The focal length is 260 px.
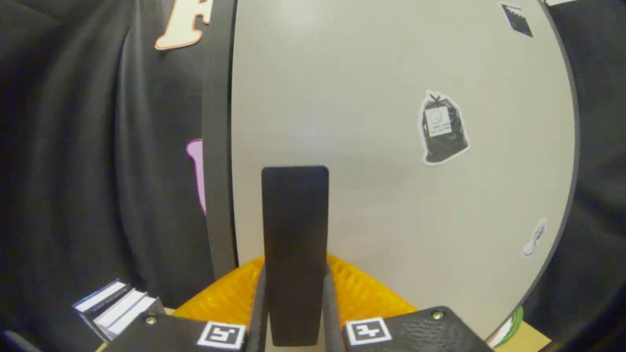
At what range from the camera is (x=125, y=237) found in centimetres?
65.7

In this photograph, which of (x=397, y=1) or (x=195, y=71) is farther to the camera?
(x=195, y=71)

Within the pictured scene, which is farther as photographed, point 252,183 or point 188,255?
point 188,255

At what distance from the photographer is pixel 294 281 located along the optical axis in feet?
0.37

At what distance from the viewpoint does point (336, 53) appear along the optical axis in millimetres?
138

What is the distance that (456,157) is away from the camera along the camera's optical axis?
0.521 ft

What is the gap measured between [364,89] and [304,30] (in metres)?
0.06

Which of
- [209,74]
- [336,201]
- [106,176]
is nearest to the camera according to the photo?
[209,74]

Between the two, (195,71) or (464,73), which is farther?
(195,71)

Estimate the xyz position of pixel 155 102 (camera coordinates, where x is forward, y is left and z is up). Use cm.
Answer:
(63.7, 47.0, 24.6)

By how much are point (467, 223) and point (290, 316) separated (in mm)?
147

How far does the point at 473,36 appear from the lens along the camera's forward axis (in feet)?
0.49

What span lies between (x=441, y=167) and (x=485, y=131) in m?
0.06

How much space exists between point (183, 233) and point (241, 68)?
2.324 ft

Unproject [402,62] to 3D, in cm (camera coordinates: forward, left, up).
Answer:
(14.3, -5.9, 8.2)

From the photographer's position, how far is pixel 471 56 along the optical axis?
0.15 meters

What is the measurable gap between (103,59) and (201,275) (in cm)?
86.5

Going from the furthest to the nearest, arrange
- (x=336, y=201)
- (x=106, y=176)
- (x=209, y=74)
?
(x=106, y=176)
(x=336, y=201)
(x=209, y=74)

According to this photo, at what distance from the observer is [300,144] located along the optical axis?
14.4cm

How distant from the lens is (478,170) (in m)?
0.17

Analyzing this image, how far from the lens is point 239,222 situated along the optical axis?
0.15 m

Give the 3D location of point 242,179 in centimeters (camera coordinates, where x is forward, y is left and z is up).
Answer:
(14.5, 4.1, -0.2)

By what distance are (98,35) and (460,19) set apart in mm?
948
